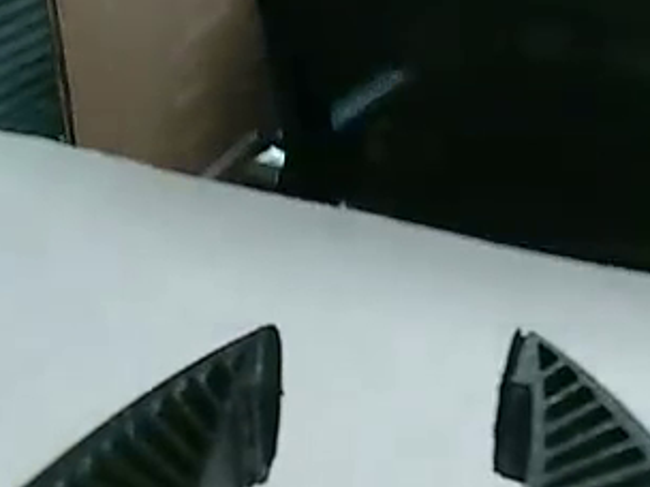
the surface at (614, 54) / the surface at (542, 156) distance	86 millimetres
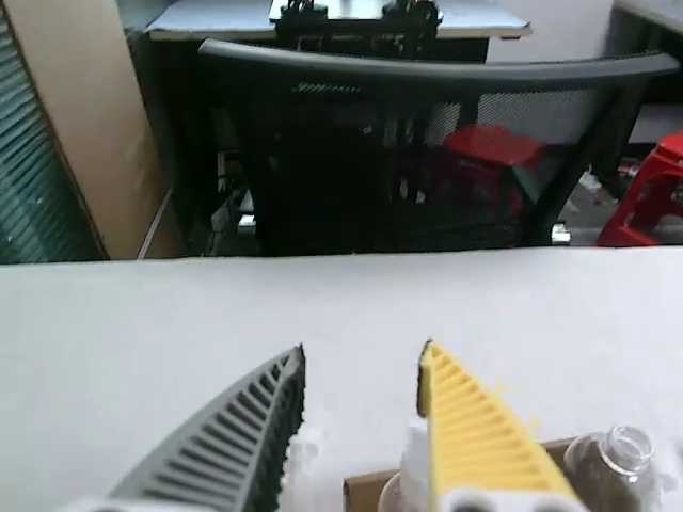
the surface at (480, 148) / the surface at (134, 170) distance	1123 millimetres
